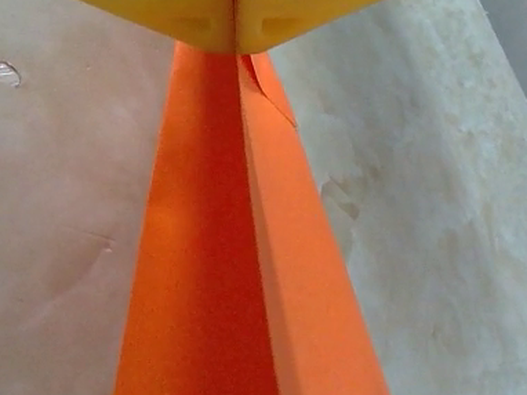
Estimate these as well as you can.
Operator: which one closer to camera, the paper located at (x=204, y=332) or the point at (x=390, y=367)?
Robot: Looking at the paper located at (x=204, y=332) and the point at (x=390, y=367), what sits nearer the lens is the paper located at (x=204, y=332).
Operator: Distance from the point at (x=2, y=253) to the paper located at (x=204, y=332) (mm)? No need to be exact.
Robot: As the crow flies, the paper located at (x=204, y=332) to the point at (x=2, y=253) is 45 millimeters.
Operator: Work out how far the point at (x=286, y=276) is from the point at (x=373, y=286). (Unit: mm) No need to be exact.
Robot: The point at (x=373, y=286) lies at a distance from the point at (x=286, y=276) of about 94 millimeters.
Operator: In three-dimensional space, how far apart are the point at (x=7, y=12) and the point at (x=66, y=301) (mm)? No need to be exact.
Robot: The direct distance between the point at (x=7, y=12) and the point at (x=66, y=301) works out to 71 millimeters.
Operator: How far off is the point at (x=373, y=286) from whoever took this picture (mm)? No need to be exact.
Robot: The range from the camera to the point at (x=373, y=286) is 214 millimeters.
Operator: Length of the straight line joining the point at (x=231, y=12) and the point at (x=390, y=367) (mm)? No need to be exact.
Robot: The point at (x=231, y=12) and the point at (x=390, y=367) sit about 163 millimeters from each other.
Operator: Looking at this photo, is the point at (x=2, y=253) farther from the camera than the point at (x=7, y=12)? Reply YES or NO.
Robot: NO
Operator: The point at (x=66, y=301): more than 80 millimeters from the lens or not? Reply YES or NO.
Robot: YES
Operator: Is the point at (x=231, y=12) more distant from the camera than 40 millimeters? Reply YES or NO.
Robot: YES
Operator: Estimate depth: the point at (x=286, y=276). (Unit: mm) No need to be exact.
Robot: Along the camera's viewing axis, the point at (x=286, y=276) is 129 millimeters out.
